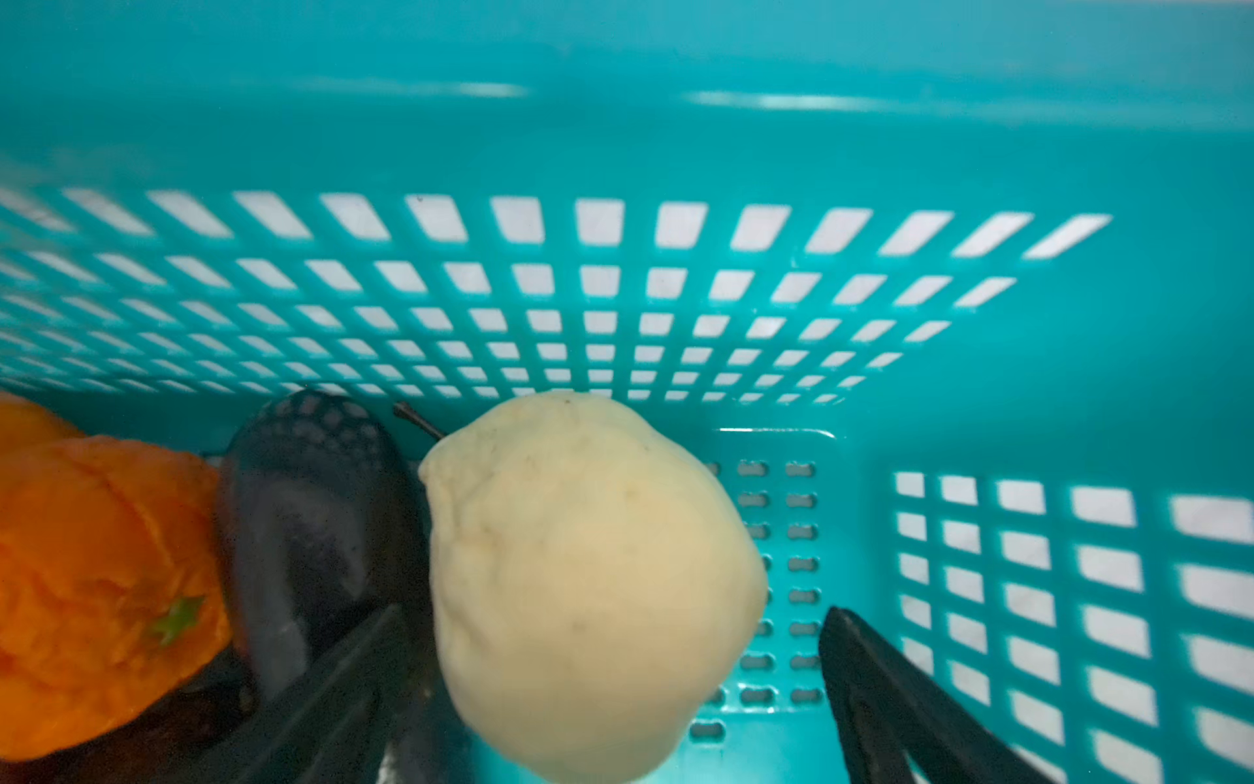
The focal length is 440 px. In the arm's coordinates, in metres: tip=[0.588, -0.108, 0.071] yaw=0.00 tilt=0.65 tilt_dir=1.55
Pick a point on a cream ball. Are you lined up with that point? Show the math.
Cream ball: at (590, 543)
Spot straight below the gripper: (612, 641)
Offset right in the image ≈ -0.005 m
Offset up in the image ≈ 0.021 m
Image right, in the arm's axes = (cos(yaw), sin(yaw)) = (cos(0.00), sin(0.00)) = (1.000, 0.000)
Image up, in the arm's axes = (-sin(yaw), cos(yaw)) = (0.000, 1.000)
Move = offset right × image right + offset up × image up = -0.005 × (1.000, 0.000) + 0.021 × (0.000, 1.000) = (-0.005, 0.021) m
Goal = tip + move = (0.588, -0.108) + (-0.005, 0.021) = (0.583, -0.087) m
Distance to move = √((-0.005)² + 0.021²) = 0.022 m
Lined up (within 0.02 m)? 0.022 ≥ 0.02, so no
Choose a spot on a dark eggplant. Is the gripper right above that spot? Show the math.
Dark eggplant: at (319, 517)
Spot straight below the gripper: (612, 641)
Offset right in the image ≈ -0.067 m
Offset up in the image ≈ 0.024 m
Image right, in the arm's axes = (cos(yaw), sin(yaw)) = (cos(0.00), sin(0.00)) = (1.000, 0.000)
Image up, in the arm's axes = (-sin(yaw), cos(yaw)) = (0.000, 1.000)
Move = offset right × image right + offset up × image up = -0.067 × (1.000, 0.000) + 0.024 × (0.000, 1.000) = (-0.067, 0.024) m
Goal = tip + move = (0.588, -0.108) + (-0.067, 0.024) = (0.521, -0.084) m
Distance to move = √((-0.067)² + 0.024²) = 0.071 m
Lined up (within 0.02 m)? 0.071 ≥ 0.02, so no
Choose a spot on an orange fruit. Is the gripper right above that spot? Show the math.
Orange fruit: at (102, 577)
Spot straight below the gripper: (612, 641)
Offset right in the image ≈ -0.103 m
Offset up in the image ≈ 0.014 m
Image right, in the arm's axes = (cos(yaw), sin(yaw)) = (cos(0.00), sin(0.00)) = (1.000, 0.000)
Image up, in the arm's axes = (-sin(yaw), cos(yaw)) = (0.000, 1.000)
Move = offset right × image right + offset up × image up = -0.103 × (1.000, 0.000) + 0.014 × (0.000, 1.000) = (-0.103, 0.014) m
Goal = tip + move = (0.588, -0.108) + (-0.103, 0.014) = (0.485, -0.094) m
Distance to move = √((-0.103)² + 0.014²) = 0.104 m
Lined up (within 0.02 m)? 0.104 ≥ 0.02, so no
